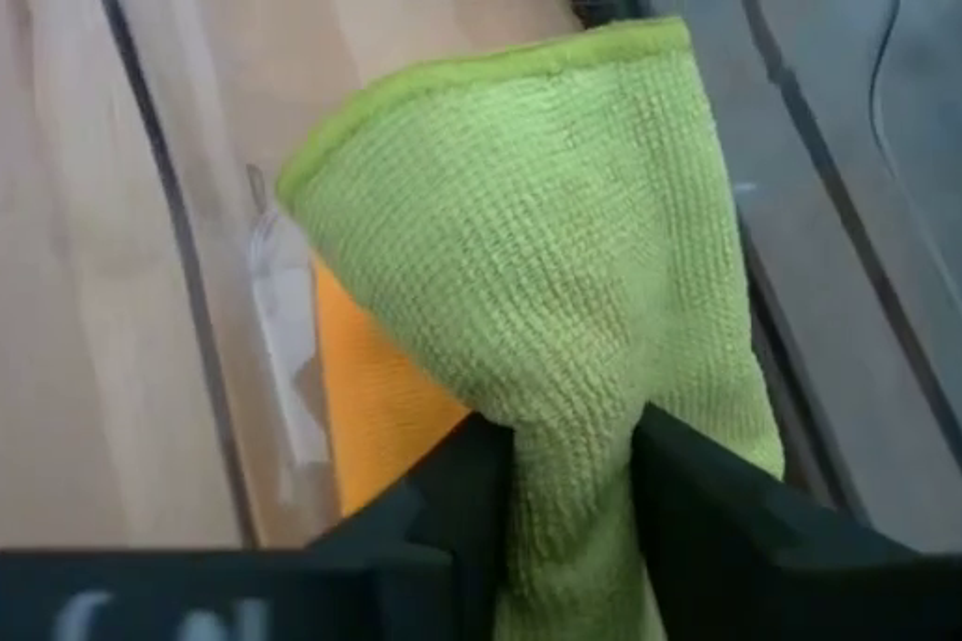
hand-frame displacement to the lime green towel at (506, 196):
0.4 inches left; 1.7 inches up; 0.3 inches back.
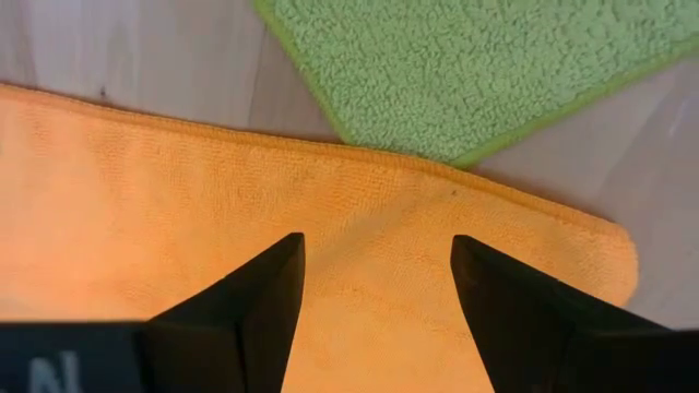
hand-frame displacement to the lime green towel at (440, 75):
0.8 inches right; 2.0 inches up; 1.4 inches forward.
